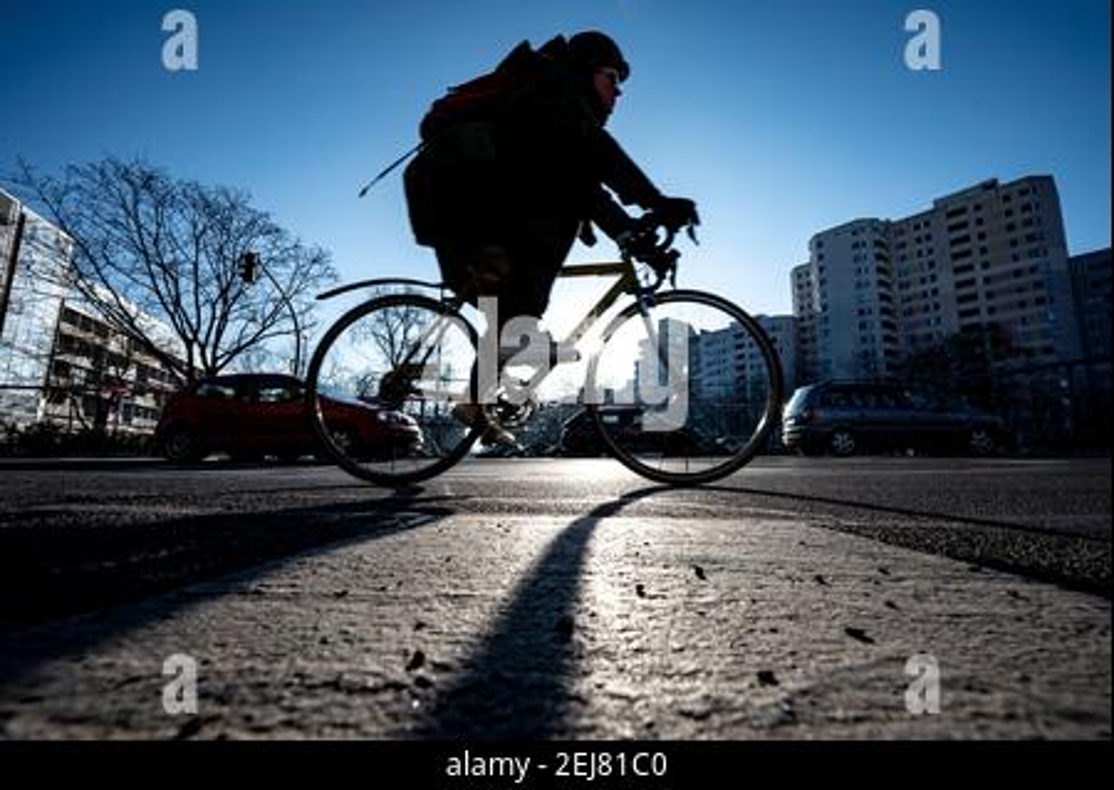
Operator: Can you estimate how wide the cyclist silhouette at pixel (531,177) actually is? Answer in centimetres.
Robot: 41.7 centimetres
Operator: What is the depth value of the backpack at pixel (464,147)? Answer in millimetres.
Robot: 944 millimetres
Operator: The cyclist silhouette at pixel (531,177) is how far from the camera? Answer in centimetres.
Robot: 100.1 centimetres
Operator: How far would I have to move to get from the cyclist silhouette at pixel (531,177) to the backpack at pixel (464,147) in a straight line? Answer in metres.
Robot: 0.108 metres
